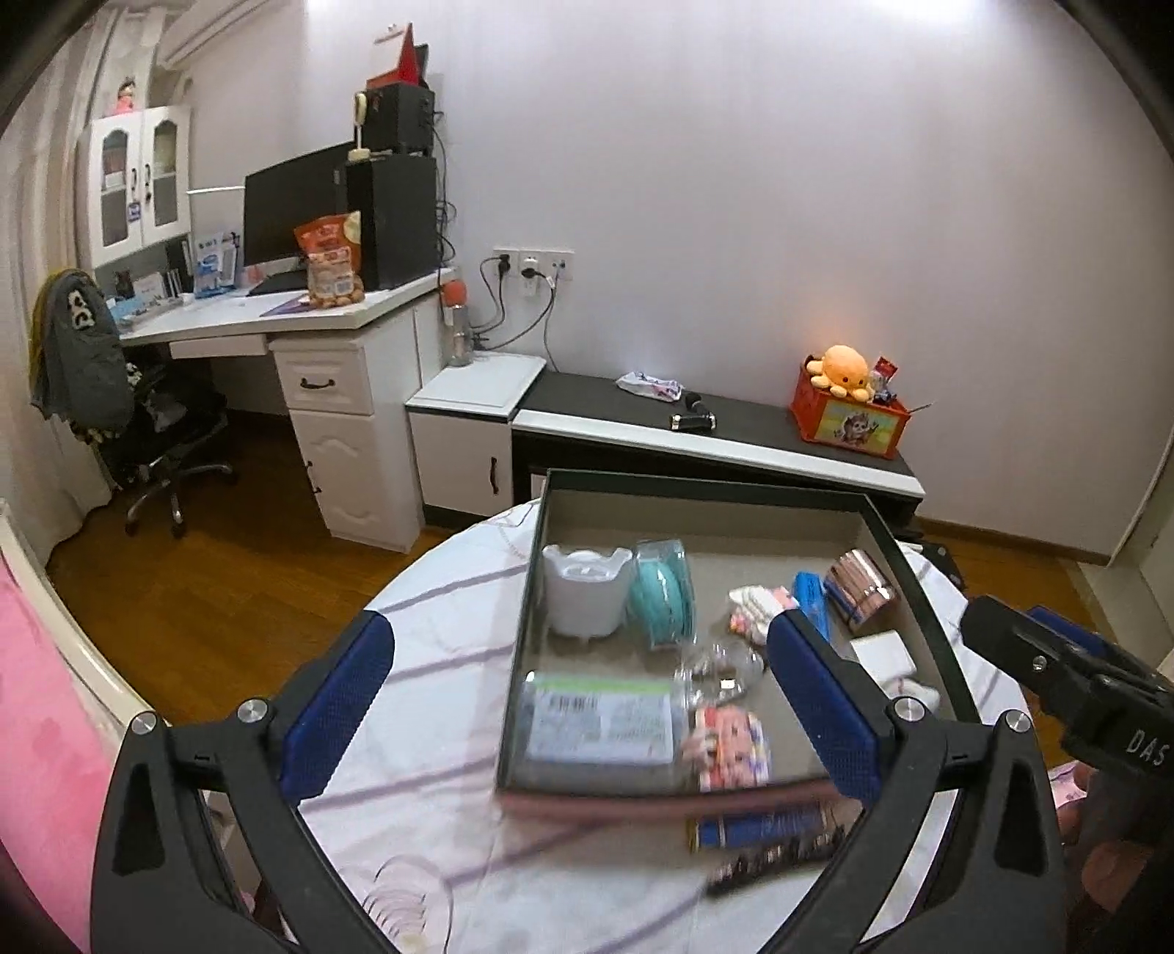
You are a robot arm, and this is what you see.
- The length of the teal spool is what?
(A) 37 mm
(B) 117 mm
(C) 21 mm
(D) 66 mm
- D
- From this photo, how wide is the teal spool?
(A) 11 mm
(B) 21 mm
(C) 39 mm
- C
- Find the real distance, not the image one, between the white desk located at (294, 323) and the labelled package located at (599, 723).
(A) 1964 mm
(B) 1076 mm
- B
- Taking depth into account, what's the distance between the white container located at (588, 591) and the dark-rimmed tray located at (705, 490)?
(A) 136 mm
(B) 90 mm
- A
